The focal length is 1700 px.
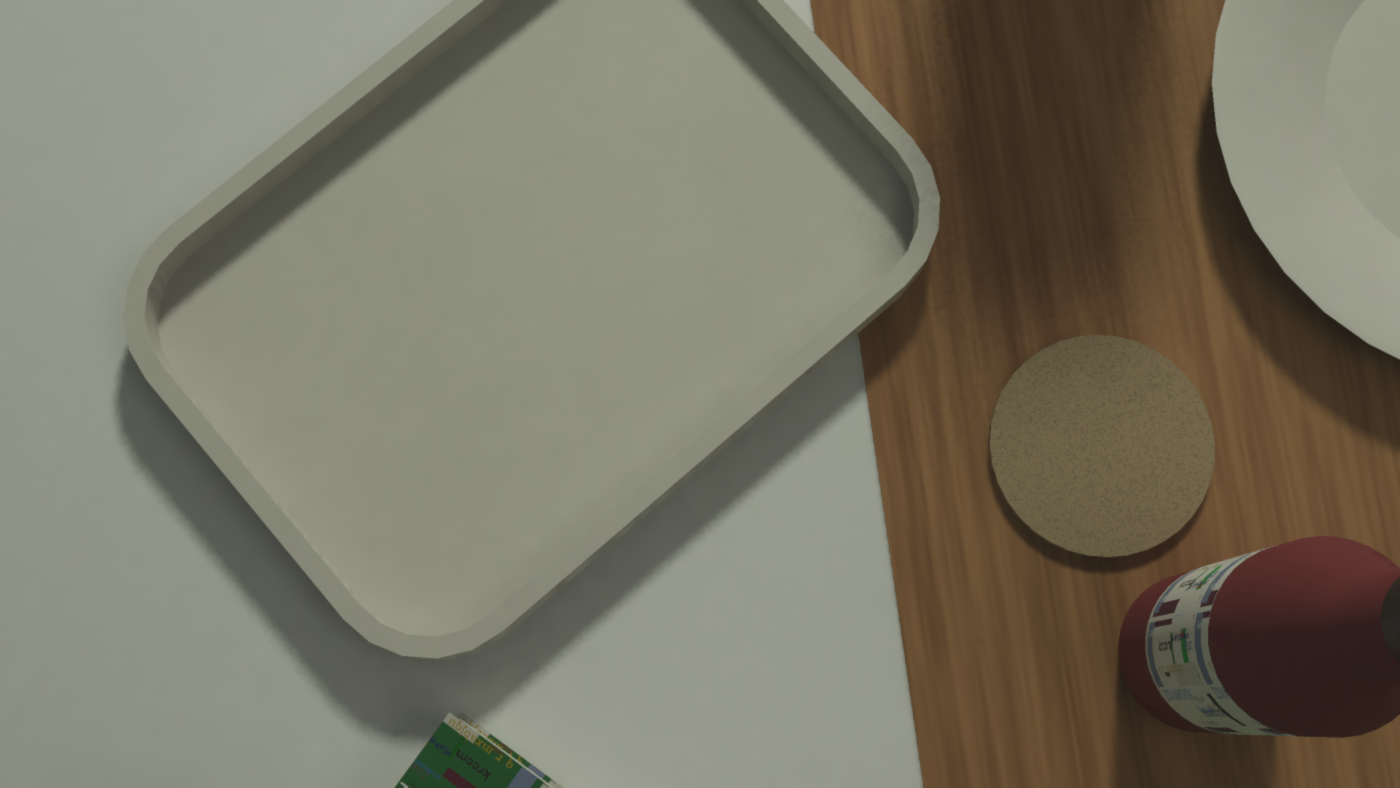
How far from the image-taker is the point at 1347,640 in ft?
1.502

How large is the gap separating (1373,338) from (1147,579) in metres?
0.125

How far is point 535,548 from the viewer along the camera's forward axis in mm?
649

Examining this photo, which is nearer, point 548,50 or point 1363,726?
point 1363,726

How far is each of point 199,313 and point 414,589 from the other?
0.139 metres

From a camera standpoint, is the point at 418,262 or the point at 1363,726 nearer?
the point at 1363,726

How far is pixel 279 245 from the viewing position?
0.671 metres

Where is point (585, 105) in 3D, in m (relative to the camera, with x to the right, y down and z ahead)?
(-0.046, -0.116, 0.682)

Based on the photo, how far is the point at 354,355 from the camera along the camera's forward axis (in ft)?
2.175

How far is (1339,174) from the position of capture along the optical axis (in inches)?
26.61

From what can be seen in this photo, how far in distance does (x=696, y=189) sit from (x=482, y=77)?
98mm

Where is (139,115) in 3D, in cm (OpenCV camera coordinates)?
(-22.6, -11.2, 68.5)

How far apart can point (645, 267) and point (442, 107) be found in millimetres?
105

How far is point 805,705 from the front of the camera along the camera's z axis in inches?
25.30

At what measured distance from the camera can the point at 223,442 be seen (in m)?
0.640

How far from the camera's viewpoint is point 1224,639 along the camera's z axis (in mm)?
516

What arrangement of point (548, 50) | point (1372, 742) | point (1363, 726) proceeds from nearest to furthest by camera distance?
point (1363, 726) < point (1372, 742) < point (548, 50)
